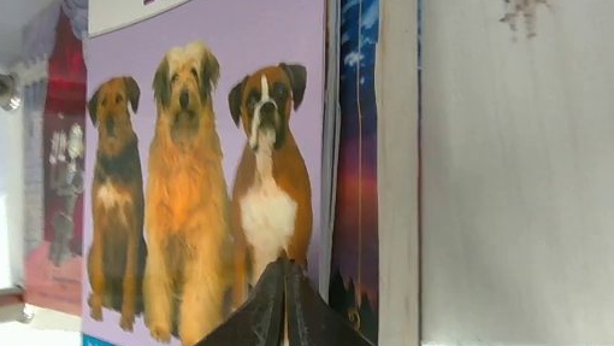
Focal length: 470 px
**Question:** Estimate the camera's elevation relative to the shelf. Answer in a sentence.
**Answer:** It's 16.7cm up.

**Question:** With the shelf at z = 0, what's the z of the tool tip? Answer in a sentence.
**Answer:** The drop is 4.4cm.

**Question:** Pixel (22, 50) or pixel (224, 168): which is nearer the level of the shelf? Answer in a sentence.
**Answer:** It's pixel (22, 50).

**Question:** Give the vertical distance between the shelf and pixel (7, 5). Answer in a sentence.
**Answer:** Its height is 2.0cm.

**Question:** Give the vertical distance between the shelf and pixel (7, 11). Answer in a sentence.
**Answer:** Its height is 1.8cm.

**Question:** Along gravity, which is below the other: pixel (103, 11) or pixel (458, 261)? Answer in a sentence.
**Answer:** It's pixel (458, 261).

